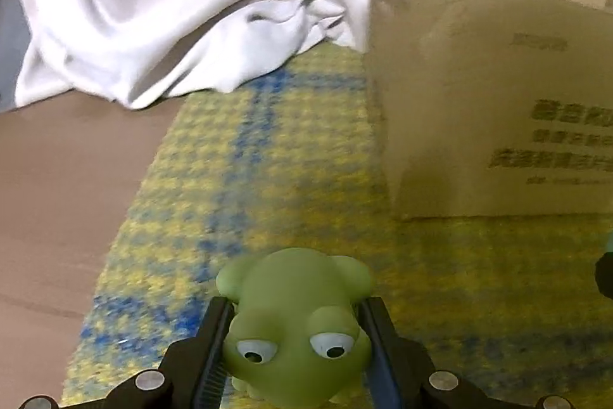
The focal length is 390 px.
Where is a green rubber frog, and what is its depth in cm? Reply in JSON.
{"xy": [294, 349], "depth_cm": 8.7}
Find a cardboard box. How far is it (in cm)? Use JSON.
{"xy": [513, 92], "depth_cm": 16.3}
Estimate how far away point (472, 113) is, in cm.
17.5
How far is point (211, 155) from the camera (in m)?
0.296
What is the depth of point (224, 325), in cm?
9.9
